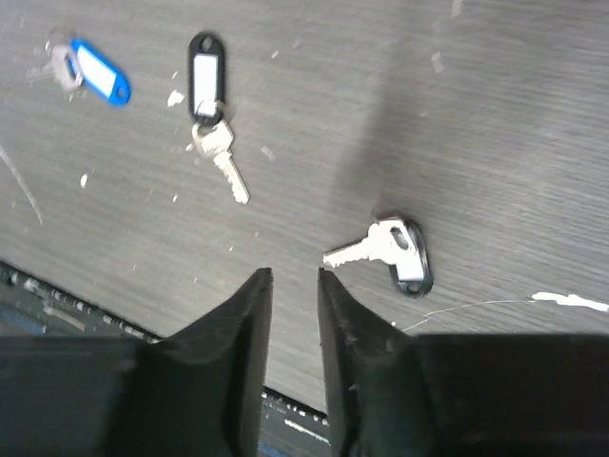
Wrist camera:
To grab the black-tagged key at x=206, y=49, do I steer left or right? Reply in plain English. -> Left.
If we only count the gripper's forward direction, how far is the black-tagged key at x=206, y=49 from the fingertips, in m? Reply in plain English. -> About 0.116m, forward only.
